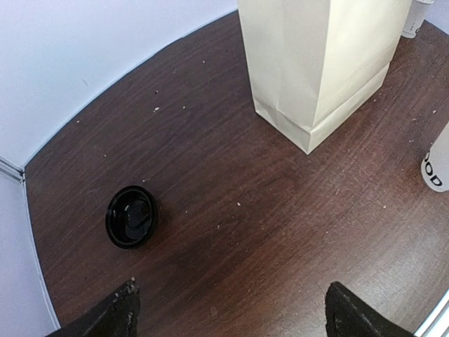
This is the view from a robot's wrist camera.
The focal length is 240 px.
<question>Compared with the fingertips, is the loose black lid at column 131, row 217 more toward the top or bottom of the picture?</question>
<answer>top</answer>
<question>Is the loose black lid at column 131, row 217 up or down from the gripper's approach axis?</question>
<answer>down</answer>
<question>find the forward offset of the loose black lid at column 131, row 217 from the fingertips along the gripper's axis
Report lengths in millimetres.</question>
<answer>203</answer>
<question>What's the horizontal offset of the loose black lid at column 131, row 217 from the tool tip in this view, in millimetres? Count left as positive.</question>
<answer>148</answer>
